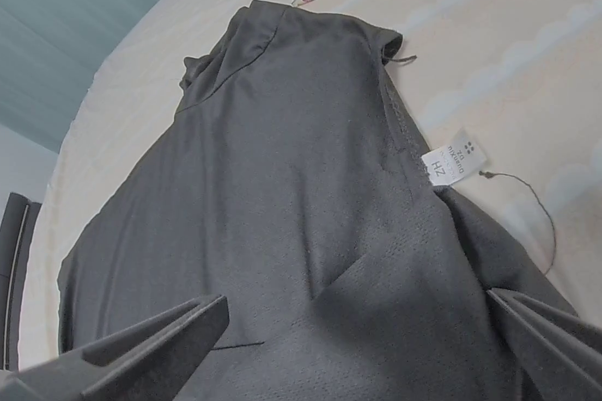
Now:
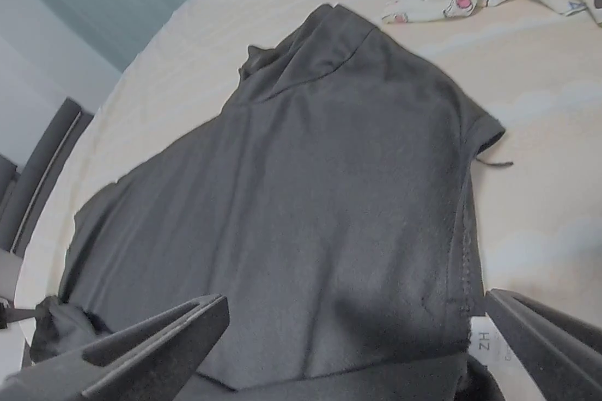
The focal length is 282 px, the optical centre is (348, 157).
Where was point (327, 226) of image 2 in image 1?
[291, 153]
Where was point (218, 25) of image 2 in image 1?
[146, 64]
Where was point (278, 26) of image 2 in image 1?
[204, 41]
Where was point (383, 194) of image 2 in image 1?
[327, 111]
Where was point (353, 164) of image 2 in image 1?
[298, 104]
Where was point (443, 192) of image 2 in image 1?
[370, 90]
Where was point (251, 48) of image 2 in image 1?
[187, 60]
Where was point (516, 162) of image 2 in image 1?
[418, 54]
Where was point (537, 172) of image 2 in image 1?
[436, 55]
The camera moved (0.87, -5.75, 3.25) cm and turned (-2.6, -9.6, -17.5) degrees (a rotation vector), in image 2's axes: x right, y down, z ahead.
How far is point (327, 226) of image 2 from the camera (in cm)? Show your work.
Same point in image 1: (291, 153)
Lens distortion: small
Without the rotation = (291, 153) rotated by (2.6, 9.6, 17.5) degrees = (344, 131)
Shift in y = 131 - 226 = -95 px
Pixels from centre = 131 - 157 = -26 px
Depth = (focal length * move down - pixels from centre * move ahead) / shift = (282 * (-5.75) - (-26) * 3.25) / (-95) = (-1621.5 - (-84.5)) / (-95) = -1537 / (-95) = 16.2 cm
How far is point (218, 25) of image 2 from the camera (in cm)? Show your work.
Same point in image 1: (146, 64)
Lens distortion: too large to triangulate
Estimated depth ~ 53.5 cm
